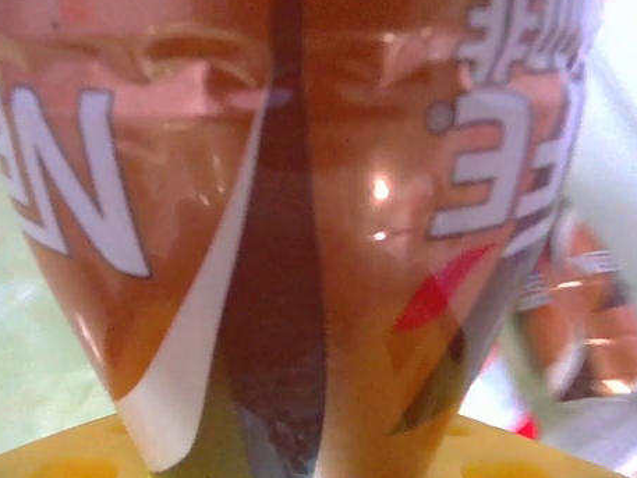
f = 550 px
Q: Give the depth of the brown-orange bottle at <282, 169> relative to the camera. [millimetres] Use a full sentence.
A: The estimated depth of the brown-orange bottle at <282, 169> from the camera is 50 millimeters.
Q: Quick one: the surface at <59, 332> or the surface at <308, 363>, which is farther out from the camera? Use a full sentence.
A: Out of the surface at <308, 363> and the surface at <59, 332>, the one further from the camera is the surface at <59, 332>.
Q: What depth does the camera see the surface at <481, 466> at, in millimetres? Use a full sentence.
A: The surface at <481, 466> lies at roughly 71 millimeters from the camera.
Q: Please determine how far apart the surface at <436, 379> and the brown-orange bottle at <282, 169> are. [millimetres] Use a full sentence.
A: The estimated distance from the brown-orange bottle at <282, 169> to the surface at <436, 379> is 29 millimeters.
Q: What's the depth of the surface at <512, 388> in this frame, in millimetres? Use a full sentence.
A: In this image, the depth of the surface at <512, 388> is roughly 298 millimeters.
